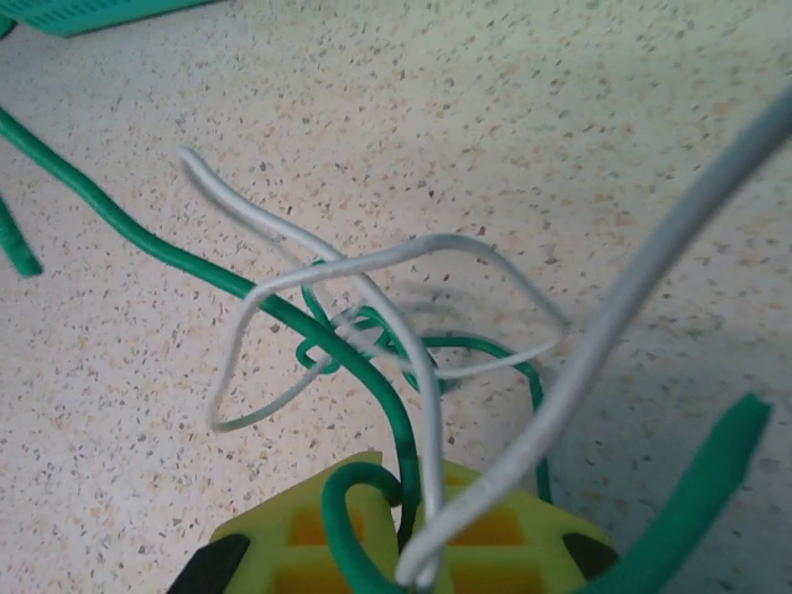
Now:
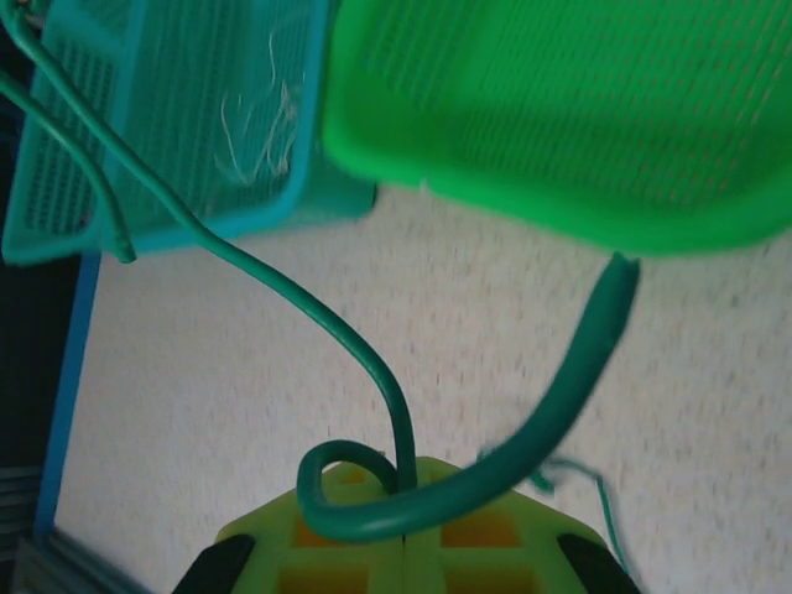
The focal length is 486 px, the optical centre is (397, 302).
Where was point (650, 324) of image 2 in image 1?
[667, 108]
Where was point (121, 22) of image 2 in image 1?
out of view
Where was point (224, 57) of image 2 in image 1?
out of view
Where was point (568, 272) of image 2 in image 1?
[536, 42]
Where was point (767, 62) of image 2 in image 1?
out of view
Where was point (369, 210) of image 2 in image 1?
out of view
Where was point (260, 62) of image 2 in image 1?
out of view
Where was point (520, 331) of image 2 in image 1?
[439, 130]
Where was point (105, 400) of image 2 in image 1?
out of view
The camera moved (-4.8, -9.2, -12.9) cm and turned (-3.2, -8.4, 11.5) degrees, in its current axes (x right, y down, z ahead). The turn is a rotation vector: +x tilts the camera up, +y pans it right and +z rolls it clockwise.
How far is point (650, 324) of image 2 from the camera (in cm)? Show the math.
Same point in image 1: (667, 108)
Lens distortion: small
Without the rotation = (667, 108) rotated by (3.2, 8.4, -11.5) degrees = (724, -9)
Shift in y = -9 - 324 = -333 px
Pixels from centre = -9 - 302 = -311 px
Depth = (focal length · move down - pixels from centre · move ahead) / shift = (486 · (-9.2) - (-311) · (-12.9)) / (-333) = (-4471.2 - 4011.9) / (-333) = -8483.1 / (-333) = 25.5 cm
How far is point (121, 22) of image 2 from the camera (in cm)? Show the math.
Same point in image 1: out of view, so can't triangulate
Depth ≈ 63.1 cm
